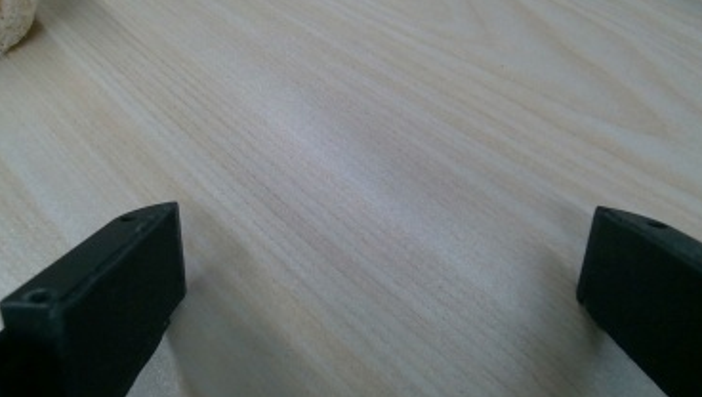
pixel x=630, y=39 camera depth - 13.5 cm
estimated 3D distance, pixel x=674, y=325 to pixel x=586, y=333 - 3.2 cm
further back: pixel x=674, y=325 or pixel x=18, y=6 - pixel x=18, y=6
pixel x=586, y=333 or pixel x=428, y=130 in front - pixel x=586, y=333
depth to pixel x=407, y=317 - 9.6 cm
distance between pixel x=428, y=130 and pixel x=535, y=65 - 4.3 cm
